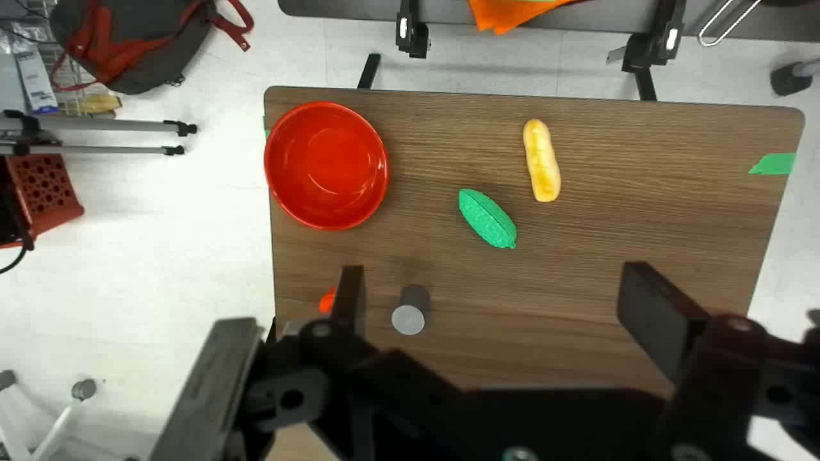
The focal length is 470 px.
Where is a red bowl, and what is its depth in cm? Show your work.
Pixel: (327, 165)
Endpoints: (326, 102), (326, 230)
Size in the image = 230 − 102 = 128 px
True size ≈ 16.2 cm
Distance from the camera = focal length × true size / size in the image = 470 × 16.2 / 128 = 59.5 cm
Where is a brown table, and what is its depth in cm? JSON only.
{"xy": [672, 212], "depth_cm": 57.2}
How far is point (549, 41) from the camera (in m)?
1.147
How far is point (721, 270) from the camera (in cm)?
58.5
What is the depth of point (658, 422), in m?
0.081
